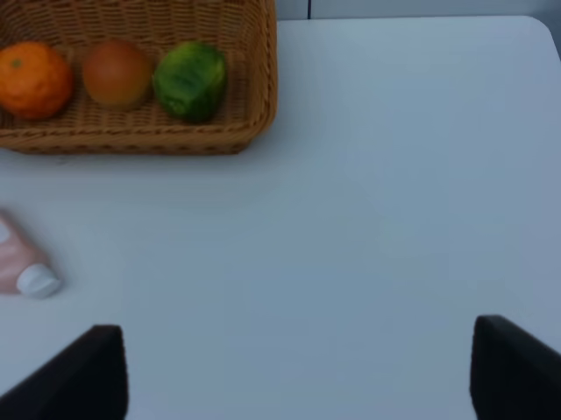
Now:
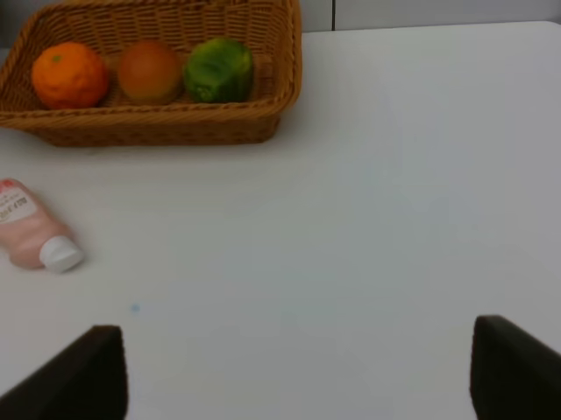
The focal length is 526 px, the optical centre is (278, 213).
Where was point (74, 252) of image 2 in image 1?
[52, 280]
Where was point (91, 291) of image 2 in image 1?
[71, 319]
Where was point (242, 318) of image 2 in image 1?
[220, 348]
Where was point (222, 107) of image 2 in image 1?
[196, 130]
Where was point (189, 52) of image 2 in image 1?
[158, 46]
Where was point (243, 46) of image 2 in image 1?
[215, 51]
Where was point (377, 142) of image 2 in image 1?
[351, 155]
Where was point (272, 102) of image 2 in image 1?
[247, 126]
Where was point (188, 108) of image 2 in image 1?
[161, 131]
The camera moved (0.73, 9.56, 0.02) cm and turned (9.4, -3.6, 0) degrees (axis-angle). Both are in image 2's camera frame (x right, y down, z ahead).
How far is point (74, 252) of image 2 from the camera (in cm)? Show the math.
Same point in image 1: (52, 280)
Lens distortion: small
Corrected for the turn = (52, 280) rotated by (-9.4, 3.6, 0) degrees = (83, 368)
Shift in y = 368 - 252 = 116 px
Pixels from centre = 368 - 213 = 155 px
Depth = (focal length * move down - pixels from centre * move ahead) / shift = (526 * 9.56 - 155 * 0.02) / 116 = (5028.56 - 3.1) / 116 = 5025.46 / 116 = 43.3 cm
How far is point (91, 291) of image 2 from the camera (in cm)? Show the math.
Same point in image 1: (71, 319)
Lens distortion: small
Corrected for the turn = (71, 319) rotated by (-9.4, 3.6, 0) degrees = (100, 409)
Shift in y = 409 - 291 = 118 px
Pixels from centre = 409 - 213 = 196 px
Depth = (focal length * move down - pixels from centre * move ahead) / shift = (526 * 9.56 - 196 * 0.02) / 118 = (5028.56 - 3.92) / 118 = 5024.64 / 118 = 42.6 cm
